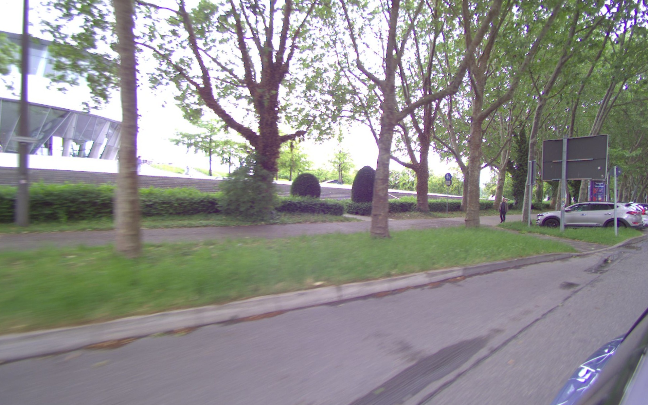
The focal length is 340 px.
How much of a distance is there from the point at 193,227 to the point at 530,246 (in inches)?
413

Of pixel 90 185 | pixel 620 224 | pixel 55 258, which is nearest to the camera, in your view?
pixel 55 258

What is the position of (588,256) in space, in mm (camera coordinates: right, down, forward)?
(7184, 1422, 9276)

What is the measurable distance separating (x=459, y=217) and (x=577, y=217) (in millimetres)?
7751

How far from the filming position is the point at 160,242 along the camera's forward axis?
7.61 m

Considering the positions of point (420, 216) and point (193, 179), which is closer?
point (420, 216)

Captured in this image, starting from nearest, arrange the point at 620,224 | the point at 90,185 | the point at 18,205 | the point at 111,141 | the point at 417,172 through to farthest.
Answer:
the point at 18,205 → the point at 620,224 → the point at 90,185 → the point at 417,172 → the point at 111,141

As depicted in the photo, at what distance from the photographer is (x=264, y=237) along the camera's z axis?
32.3 ft

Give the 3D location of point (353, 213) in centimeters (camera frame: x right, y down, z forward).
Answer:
(203, 70, 2343)

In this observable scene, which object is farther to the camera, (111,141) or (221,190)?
(111,141)

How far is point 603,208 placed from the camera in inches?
673

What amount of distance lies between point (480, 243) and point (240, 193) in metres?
9.69

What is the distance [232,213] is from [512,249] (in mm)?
10667

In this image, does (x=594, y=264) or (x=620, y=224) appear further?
(x=620, y=224)

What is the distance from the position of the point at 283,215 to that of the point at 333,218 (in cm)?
260

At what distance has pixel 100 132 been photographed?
2417 inches

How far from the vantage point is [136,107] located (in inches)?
216

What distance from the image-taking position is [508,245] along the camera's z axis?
29.0 feet

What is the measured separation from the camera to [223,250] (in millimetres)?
7042

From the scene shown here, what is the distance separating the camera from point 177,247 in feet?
24.3

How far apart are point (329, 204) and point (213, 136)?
22570 mm

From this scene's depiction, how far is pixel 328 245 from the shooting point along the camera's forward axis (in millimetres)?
7810

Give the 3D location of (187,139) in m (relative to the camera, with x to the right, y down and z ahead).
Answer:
(-15.17, -6.74, 37.17)
